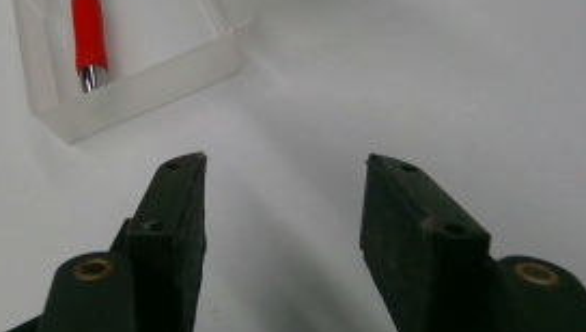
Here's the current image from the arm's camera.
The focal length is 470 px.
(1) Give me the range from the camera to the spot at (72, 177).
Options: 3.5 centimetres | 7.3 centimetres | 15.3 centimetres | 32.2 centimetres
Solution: 15.3 centimetres
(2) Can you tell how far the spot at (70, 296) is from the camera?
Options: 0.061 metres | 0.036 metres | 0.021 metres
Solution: 0.061 metres
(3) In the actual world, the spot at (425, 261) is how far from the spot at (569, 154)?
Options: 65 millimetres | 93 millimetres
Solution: 93 millimetres
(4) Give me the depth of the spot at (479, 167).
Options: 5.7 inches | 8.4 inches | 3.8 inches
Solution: 5.7 inches
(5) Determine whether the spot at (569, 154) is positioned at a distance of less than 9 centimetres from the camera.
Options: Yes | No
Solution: No
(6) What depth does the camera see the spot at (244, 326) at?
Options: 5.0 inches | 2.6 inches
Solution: 5.0 inches
